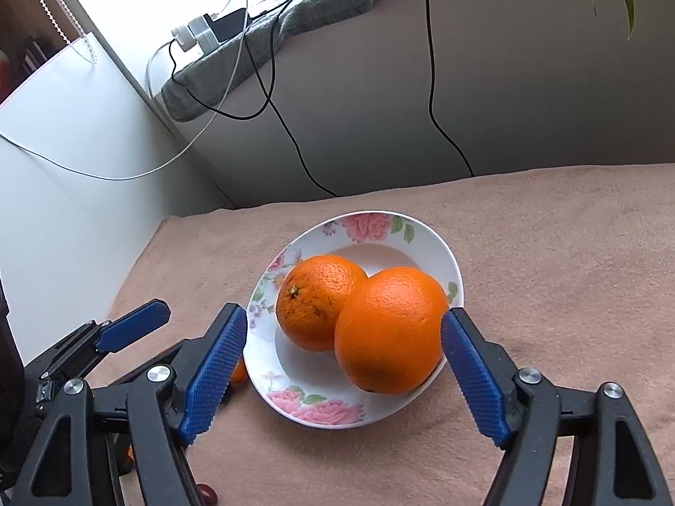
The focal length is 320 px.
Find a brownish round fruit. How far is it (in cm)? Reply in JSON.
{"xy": [317, 287], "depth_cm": 20.9}
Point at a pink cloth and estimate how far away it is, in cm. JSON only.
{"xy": [599, 275], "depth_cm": 17.6}
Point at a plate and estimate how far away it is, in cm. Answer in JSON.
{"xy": [303, 385], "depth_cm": 21.5}
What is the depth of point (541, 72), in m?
0.294
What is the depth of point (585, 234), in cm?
19.9
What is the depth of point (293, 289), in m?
0.217
